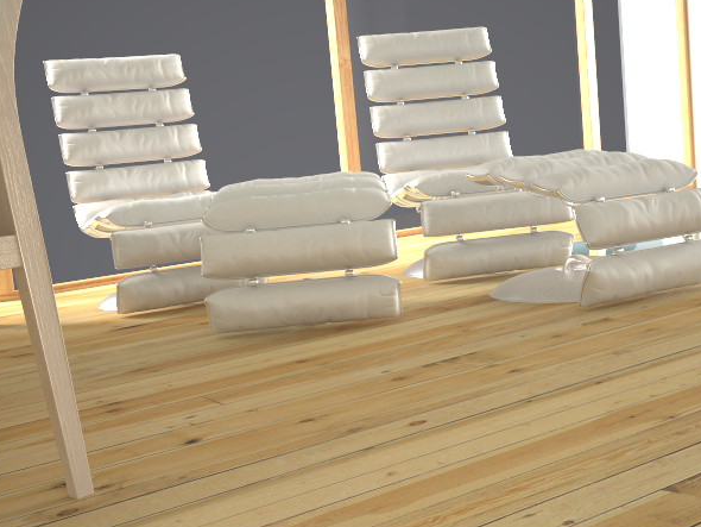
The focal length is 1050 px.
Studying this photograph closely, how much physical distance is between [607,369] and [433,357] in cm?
45

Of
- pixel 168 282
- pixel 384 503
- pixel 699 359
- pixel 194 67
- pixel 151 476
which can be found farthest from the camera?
pixel 194 67

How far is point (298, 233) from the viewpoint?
303 centimetres

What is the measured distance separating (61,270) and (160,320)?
1274 millimetres

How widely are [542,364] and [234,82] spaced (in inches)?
123

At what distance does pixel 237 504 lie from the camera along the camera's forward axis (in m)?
1.60

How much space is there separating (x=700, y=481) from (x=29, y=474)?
1.14m

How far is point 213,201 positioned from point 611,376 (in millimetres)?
1520

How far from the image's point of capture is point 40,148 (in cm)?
455

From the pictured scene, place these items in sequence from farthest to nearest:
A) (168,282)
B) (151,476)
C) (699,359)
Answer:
1. (168,282)
2. (699,359)
3. (151,476)

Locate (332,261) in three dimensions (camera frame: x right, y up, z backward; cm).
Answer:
(-5, 1, -302)

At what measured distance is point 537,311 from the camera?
9.98 ft

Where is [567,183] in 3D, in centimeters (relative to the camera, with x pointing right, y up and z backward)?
(62, 23, -300)

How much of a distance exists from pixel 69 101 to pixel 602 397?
284 centimetres

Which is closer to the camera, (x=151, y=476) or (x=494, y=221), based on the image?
(x=151, y=476)

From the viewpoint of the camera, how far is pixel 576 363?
2336mm

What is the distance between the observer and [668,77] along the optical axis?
701 cm

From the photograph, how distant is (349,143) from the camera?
18.0 ft

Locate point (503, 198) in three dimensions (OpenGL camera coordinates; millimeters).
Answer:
(542, 232, -3743)

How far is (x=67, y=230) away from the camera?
4630 mm

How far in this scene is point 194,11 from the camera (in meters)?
4.95

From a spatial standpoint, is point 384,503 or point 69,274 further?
point 69,274

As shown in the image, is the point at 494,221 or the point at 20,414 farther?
the point at 494,221
